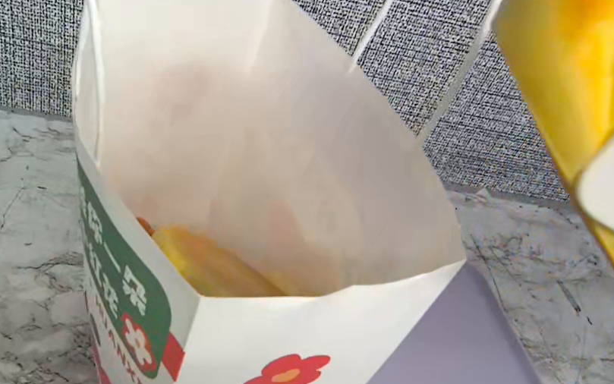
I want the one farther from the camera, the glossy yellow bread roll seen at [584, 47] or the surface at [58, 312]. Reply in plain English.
Of the glossy yellow bread roll seen at [584, 47] and the surface at [58, 312], the one sitting further away is the surface at [58, 312].

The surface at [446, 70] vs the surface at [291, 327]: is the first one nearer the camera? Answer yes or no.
No.

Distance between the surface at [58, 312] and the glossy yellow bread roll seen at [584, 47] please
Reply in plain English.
The distance separating the surface at [58, 312] and the glossy yellow bread roll seen at [584, 47] is roughly 0.397 meters.

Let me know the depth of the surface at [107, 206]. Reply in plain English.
The range from the camera to the surface at [107, 206] is 0.176 meters.

